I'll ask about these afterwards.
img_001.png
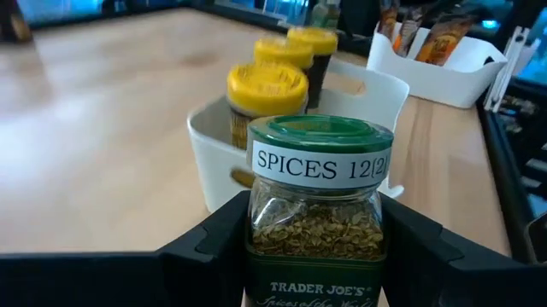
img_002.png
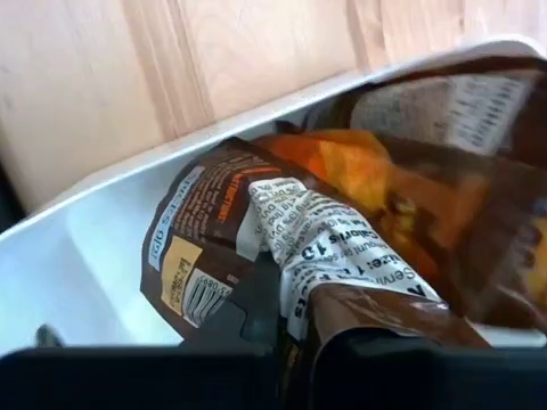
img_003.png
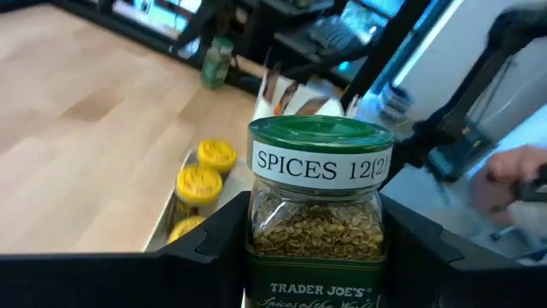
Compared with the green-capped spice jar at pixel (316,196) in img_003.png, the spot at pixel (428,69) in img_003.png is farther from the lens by 275.8 centimeters.
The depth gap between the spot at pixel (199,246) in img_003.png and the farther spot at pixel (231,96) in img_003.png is 59.1 centimeters.
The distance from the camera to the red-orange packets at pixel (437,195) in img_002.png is 10.9 centimeters.
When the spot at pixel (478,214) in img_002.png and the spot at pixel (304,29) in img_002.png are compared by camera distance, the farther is the spot at pixel (304,29) in img_002.png.
